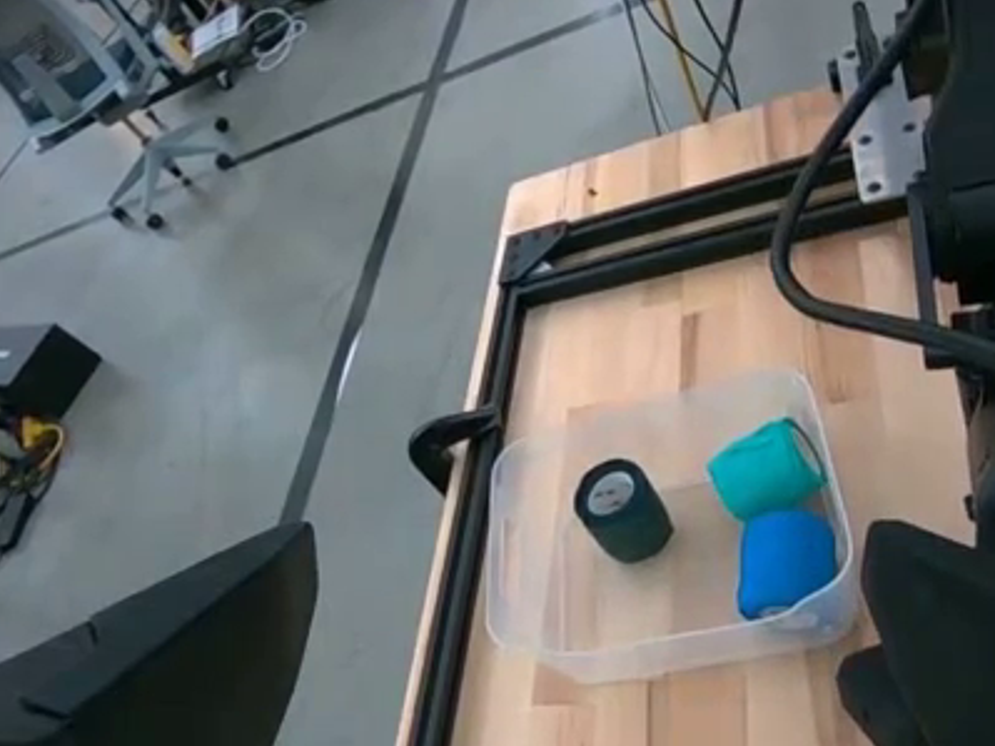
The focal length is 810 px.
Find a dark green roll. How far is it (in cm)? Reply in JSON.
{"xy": [622, 512], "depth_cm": 48.0}
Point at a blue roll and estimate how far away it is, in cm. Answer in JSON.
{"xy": [789, 537], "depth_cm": 42.6}
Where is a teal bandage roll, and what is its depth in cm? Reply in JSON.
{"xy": [766, 472], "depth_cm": 44.6}
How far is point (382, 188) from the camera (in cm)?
283.4
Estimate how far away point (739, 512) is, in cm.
45.8
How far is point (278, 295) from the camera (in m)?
2.76
